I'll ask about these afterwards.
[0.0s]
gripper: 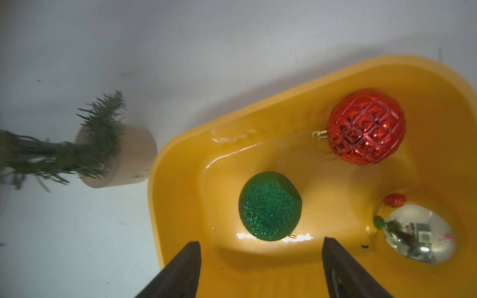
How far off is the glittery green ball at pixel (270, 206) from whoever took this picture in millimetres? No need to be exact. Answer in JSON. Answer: {"answer_mm": 142}
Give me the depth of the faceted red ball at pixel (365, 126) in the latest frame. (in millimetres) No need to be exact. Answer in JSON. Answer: {"answer_mm": 125}
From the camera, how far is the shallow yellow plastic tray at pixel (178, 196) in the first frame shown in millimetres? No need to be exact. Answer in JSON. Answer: {"answer_mm": 173}
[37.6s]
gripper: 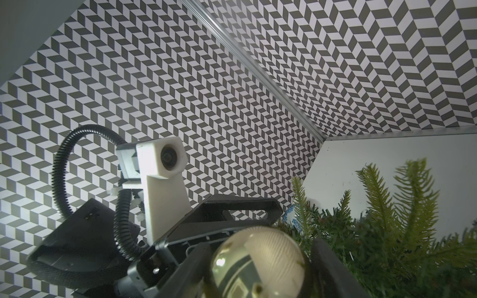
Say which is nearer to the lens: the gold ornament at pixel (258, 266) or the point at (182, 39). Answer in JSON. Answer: {"answer": "gold ornament at pixel (258, 266)"}
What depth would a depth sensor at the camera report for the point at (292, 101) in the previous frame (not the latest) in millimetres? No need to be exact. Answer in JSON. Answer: {"answer_mm": 126}
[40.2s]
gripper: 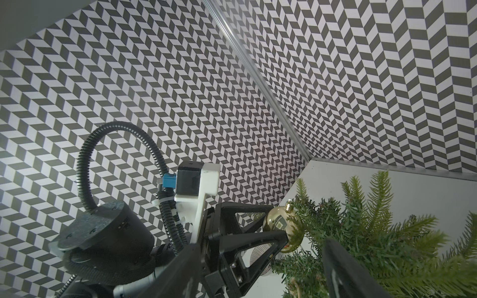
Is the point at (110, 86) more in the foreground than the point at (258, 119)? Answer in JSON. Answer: {"answer": true}
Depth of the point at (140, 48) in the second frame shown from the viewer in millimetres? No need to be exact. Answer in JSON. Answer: {"answer_mm": 531}
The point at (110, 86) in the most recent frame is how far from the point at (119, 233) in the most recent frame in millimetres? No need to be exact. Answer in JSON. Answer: {"answer_mm": 523}
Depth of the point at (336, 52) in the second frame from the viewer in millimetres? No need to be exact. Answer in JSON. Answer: {"answer_mm": 436}
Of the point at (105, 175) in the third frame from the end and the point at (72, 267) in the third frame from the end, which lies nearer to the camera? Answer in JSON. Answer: {"answer": "point at (105, 175) in the third frame from the end"}
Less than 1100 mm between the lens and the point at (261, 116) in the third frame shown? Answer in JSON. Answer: {"answer": true}
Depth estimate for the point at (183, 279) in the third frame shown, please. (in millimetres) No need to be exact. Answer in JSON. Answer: {"answer_mm": 76}
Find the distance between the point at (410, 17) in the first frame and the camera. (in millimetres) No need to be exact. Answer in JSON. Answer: {"answer_mm": 163}
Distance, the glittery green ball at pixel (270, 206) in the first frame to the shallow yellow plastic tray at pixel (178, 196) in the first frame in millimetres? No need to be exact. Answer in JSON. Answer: {"answer_mm": 96}
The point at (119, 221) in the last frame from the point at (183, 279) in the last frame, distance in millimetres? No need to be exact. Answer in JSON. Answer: {"answer_mm": 139}
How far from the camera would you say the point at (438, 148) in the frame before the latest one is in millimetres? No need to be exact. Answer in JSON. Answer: {"answer_mm": 410}
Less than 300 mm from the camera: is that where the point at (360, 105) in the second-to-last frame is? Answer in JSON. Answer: {"answer": false}
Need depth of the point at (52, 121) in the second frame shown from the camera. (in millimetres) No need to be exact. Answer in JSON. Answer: {"answer_mm": 460}
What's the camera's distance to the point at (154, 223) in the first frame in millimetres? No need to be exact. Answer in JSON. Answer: {"answer_mm": 145}
